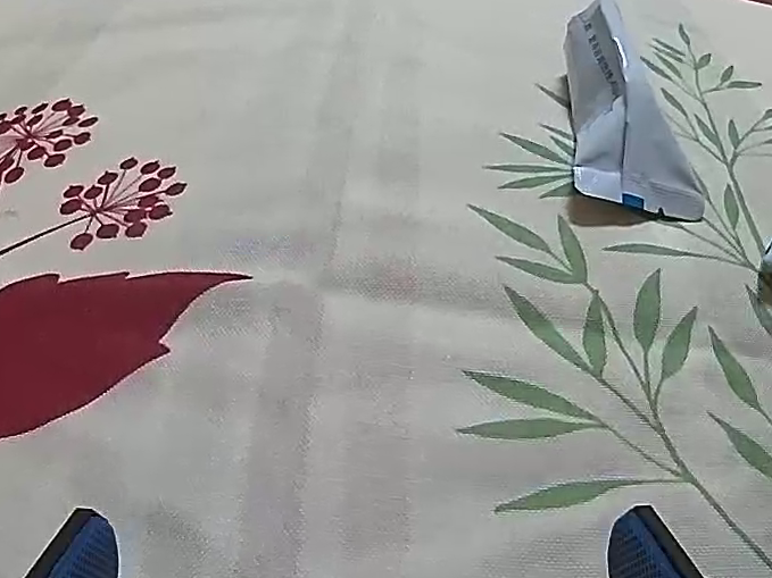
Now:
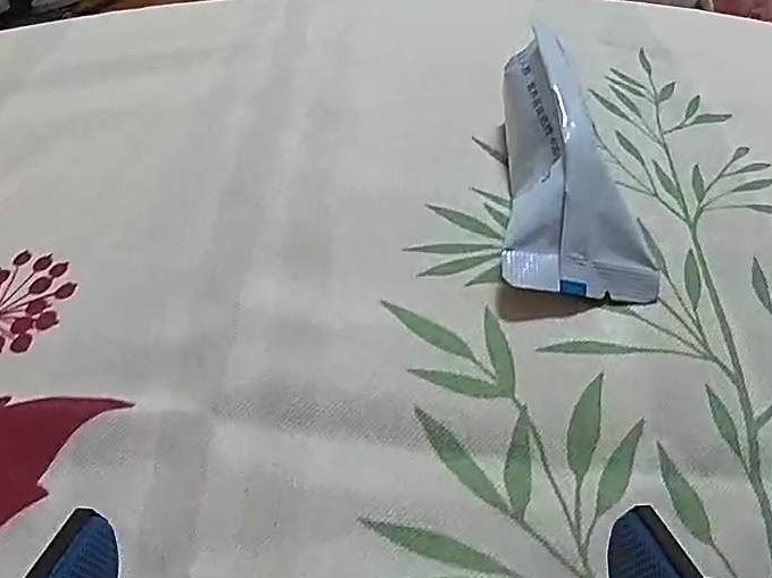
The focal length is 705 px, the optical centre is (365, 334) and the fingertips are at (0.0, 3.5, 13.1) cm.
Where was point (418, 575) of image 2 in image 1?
[514, 416]
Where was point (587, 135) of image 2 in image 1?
[644, 79]
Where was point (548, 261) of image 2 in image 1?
[612, 178]
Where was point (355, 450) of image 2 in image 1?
[453, 317]
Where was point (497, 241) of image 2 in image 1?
[565, 165]
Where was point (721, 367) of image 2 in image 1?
[758, 274]
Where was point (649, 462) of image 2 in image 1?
[703, 341]
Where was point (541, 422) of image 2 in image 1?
[611, 304]
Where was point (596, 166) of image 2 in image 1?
[652, 104]
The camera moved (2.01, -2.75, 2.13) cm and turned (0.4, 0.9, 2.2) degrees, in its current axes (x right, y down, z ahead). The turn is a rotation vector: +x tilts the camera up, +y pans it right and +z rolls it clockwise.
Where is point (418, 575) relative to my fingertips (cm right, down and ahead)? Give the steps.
Same point in image 1: (514, 416)
Lens distortion: small
With the camera's turn undone = (514, 416) rotated by (-0.4, -0.9, -2.2) degrees = (506, 415)
Shift in y = 415 - 575 = -160 px
Pixels from centre = 415 - 334 = 81 px
Depth = (focal length * move down - pixels from centre * move ahead) / shift = (705 * (-2.75) - 81 * 2.13) / (-160) = (-1938.75 - 172.53) / (-160) = -2111.28 / (-160) = 13.2 cm
Right of the camera: about 1.0 cm
Down from the camera: about 4.7 cm
Offset = (right, down, depth) - fingertips = (1.0, 4.7, 13.2) - (0.0, 3.5, 13.1) = (1.0, 1.2, 0.1) cm
Between the fingers? maybe
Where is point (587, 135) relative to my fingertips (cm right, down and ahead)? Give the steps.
Same point in image 1: (644, 79)
Lens distortion: too large to triangulate
Depth: about 17.1 cm
Right of the camera: about 5.7 cm
Down from the camera: about -5.1 cm
Offset = (right, down, depth) - fingertips = (5.7, -5.1, 17.1) - (0.0, 3.5, 13.1) = (5.7, -8.6, 4.0) cm
Between the fingers? no
